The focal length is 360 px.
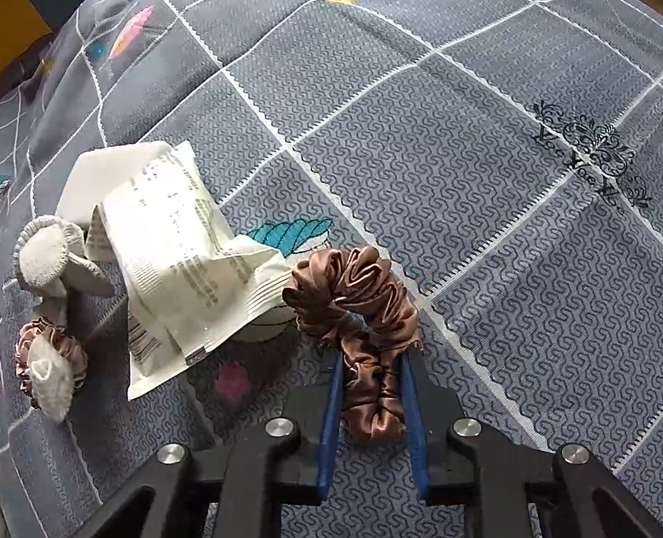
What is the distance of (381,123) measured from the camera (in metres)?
0.168

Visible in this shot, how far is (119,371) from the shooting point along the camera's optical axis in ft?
0.539

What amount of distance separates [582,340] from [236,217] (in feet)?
0.539

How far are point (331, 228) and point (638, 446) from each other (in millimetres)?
163

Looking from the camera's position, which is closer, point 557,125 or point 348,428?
point 348,428

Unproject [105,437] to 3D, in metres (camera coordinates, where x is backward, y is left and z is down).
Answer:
(-0.154, 0.129, 0.093)

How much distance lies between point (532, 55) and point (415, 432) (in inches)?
8.30

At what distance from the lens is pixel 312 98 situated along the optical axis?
185 mm

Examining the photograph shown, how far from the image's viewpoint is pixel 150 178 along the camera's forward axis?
0.152m

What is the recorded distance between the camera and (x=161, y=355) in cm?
12.8

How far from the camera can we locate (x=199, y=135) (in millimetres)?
201

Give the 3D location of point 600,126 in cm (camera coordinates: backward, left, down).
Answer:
(-13.5, -13.7, -7.5)

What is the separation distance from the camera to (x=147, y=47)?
244 millimetres

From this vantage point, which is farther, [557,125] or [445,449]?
[557,125]

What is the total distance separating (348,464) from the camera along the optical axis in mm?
119

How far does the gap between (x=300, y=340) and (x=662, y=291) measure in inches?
6.22

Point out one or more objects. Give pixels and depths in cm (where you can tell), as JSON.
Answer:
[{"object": "grey grid-patterned bedspread", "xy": [518, 185], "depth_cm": 13.8}, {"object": "brown satin scrunchie", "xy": [358, 307], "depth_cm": 11.2}, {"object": "rolled white socks", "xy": [51, 258]}, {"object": "white printed plastic packet", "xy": [181, 261], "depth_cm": 12.9}]

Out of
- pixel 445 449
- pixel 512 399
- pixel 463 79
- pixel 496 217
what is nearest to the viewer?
pixel 445 449
